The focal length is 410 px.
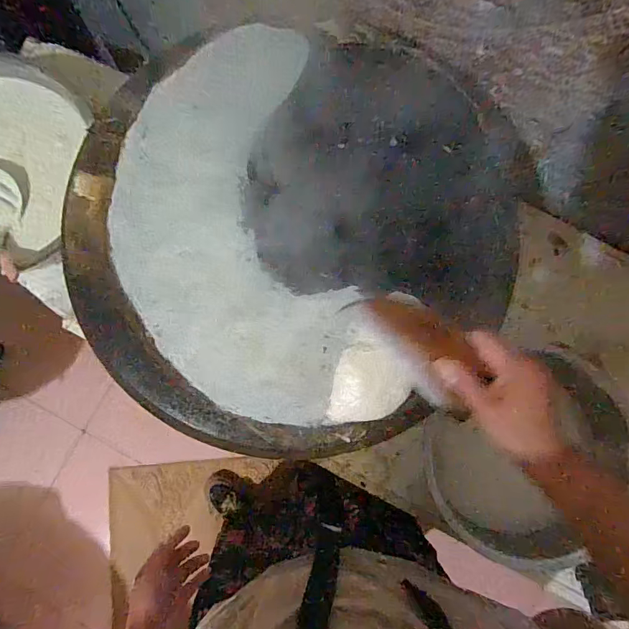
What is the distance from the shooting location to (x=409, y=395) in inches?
18.02

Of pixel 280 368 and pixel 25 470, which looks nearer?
pixel 280 368

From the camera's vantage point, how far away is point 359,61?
551 mm

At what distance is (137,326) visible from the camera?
18.54 inches

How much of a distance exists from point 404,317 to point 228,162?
0.282 m

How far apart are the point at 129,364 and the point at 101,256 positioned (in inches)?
5.14

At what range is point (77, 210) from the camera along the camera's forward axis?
0.494 metres

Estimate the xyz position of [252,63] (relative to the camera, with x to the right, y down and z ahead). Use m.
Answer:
(-0.079, -0.303, 0.535)

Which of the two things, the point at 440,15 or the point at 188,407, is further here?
the point at 440,15

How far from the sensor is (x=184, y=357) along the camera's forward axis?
47.0 centimetres

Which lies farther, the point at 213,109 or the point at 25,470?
the point at 25,470

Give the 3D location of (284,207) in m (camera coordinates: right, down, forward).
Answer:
(-0.038, -0.124, 0.505)

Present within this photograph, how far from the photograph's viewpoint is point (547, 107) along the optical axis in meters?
0.628

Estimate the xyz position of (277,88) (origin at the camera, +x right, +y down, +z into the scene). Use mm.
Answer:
(-48, -273, 533)

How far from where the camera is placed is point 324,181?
513 millimetres

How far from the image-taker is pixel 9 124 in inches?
28.91

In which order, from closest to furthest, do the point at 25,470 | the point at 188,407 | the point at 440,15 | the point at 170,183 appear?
the point at 188,407
the point at 170,183
the point at 440,15
the point at 25,470

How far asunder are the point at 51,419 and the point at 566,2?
4.871 ft

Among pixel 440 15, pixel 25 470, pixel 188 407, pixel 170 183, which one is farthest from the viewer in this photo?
pixel 25 470

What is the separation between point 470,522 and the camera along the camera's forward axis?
0.578 meters

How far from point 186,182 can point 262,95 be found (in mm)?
141

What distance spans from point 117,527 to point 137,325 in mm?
1048

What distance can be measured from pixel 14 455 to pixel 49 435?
0.399 feet
